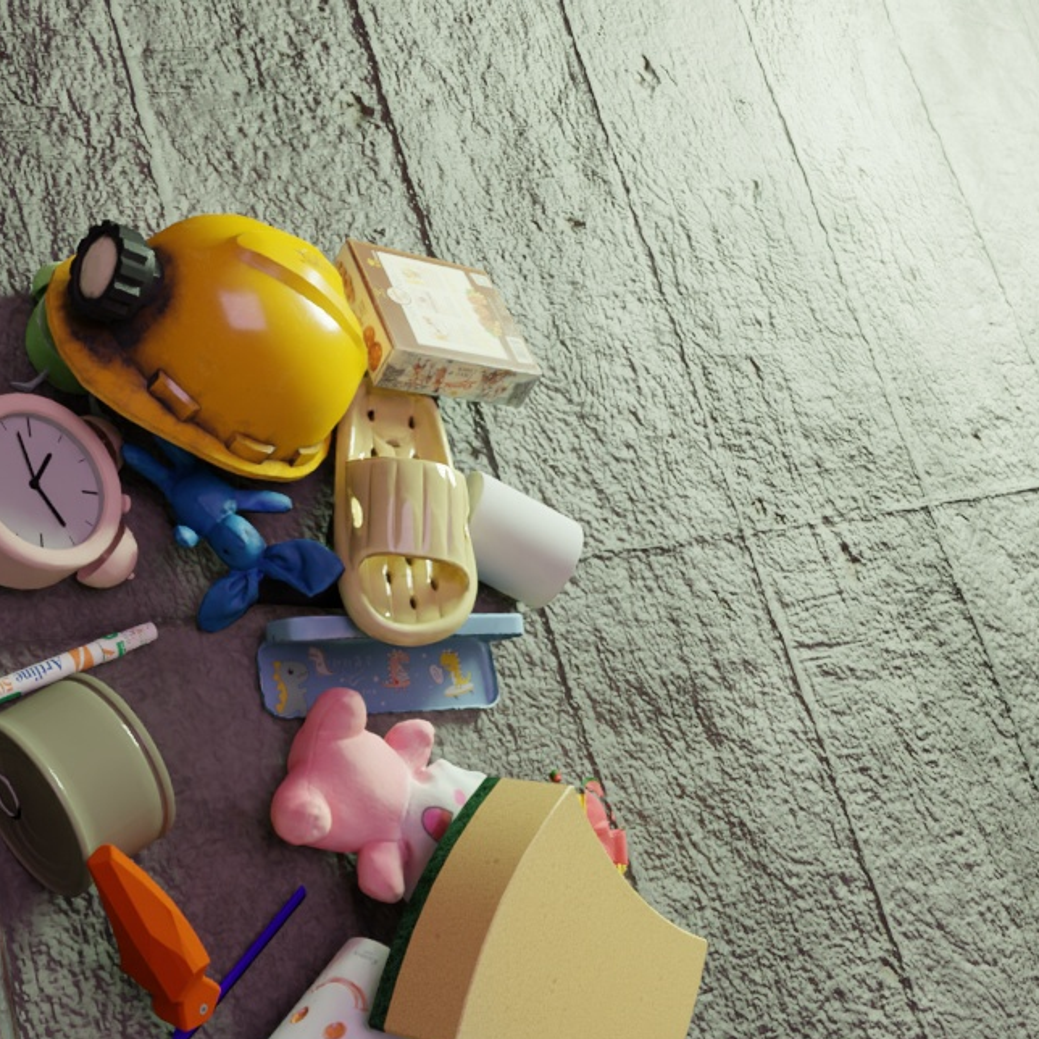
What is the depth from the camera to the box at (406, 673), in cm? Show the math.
Edge pixels: (257, 650), (519, 636)
Physical span across the view ≈ 20.0 cm
Apparent span = √((519 - 257)² + (650 - 636)²) = 262 px
Focal length ≈ 1480 px
Depth = focal length × physical span / apparent span = 1480 × 20.0 / 262 = 113.0 cm
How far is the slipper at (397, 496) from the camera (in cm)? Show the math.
Edge pixels: (366, 378), (393, 645)
Physical span across the view ≈ 20.3 cm
Apparent span = √((393 - 366)² + (645 - 378)²) = 268 px
Depth = focal length × physical span / apparent span = 1480 × 20.3 / 268 = 112.1 cm
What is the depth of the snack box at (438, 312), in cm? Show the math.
Edge pixels: (344, 244), (525, 398)
Physical span across the view ≈ 19.8 cm
Apparent span = √((525 - 344)² + (398 - 244)²) = 238 px
Depth = focal length × physical span / apparent span = 1480 × 19.8 / 238 = 123.1 cm
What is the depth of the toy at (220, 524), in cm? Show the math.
Edge pixels: (127, 440), (214, 632)
Physical span across the view ≈ 15.4 cm
Apparent span = √((214 - 127)² + (632 - 440)²) = 211 px
Depth = focal length × physical span / apparent span = 1480 × 15.4 / 211 = 108.0 cm
